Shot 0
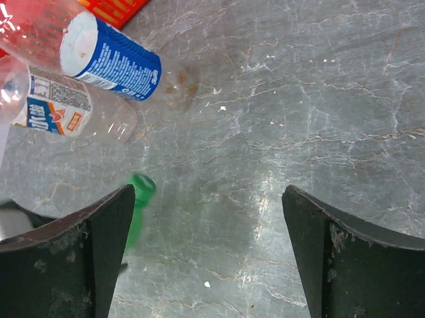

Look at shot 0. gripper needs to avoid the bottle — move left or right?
Right
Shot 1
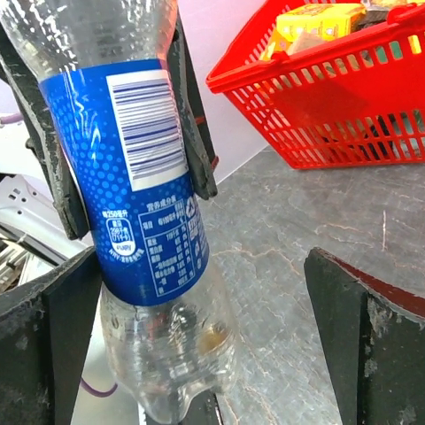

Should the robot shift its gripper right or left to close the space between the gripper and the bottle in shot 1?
Left
